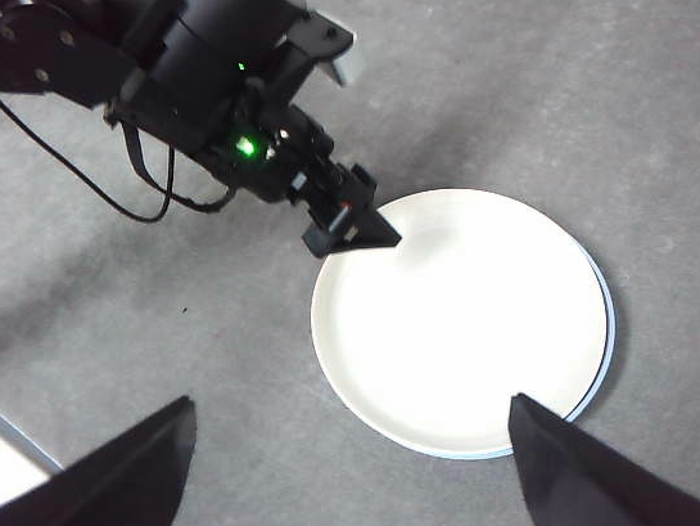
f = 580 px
The blue plate located at (608, 342) — depth? Answer in a sentence.
I'd say 0.392 metres.
The white plate located at (463, 323) — depth? Answer in a sentence.
I'd say 0.432 metres.
Pixel (364, 17) — depth? Answer in a sentence.
I'd say 0.646 metres.
Pixel (233, 244) — depth? Answer in a sentence.
I'd say 0.520 metres.
Pixel (310, 142) — depth? Answer in a sentence.
I'd say 0.353 metres.
Pixel (317, 358) — depth? Answer in a sentence.
I'd say 0.423 metres.
